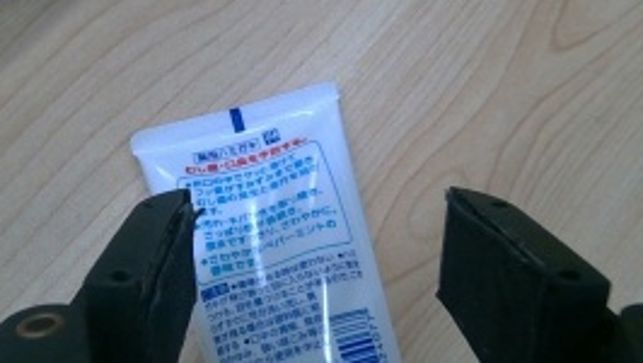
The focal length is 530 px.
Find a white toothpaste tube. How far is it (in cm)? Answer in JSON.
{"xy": [291, 315], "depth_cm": 13.2}
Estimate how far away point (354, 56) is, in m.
0.17
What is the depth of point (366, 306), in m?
0.14
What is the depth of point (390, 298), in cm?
15.1
